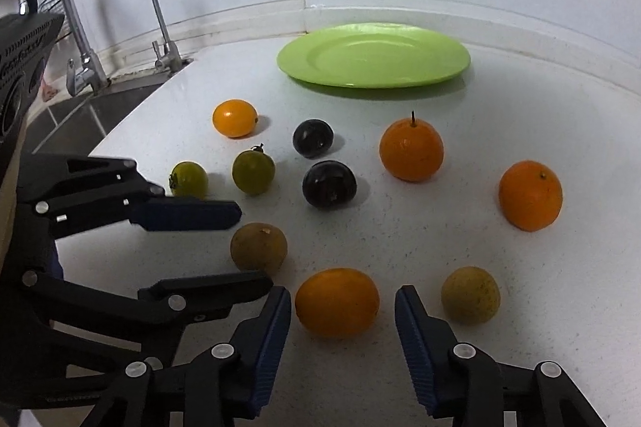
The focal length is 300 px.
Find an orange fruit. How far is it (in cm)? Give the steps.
Position in the image: (336, 301)
Endpoints: (332, 268), (342, 338)
Span in the image = sqrt((342 - 332)^2 + (338 - 268)^2) = 71 px
True span: about 2.9 cm
Depth = focal length * true span / span in the image = 300 * 2.9 / 71 = 12.3 cm
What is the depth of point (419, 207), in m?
0.177
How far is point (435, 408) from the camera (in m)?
0.063
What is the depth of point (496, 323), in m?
0.126
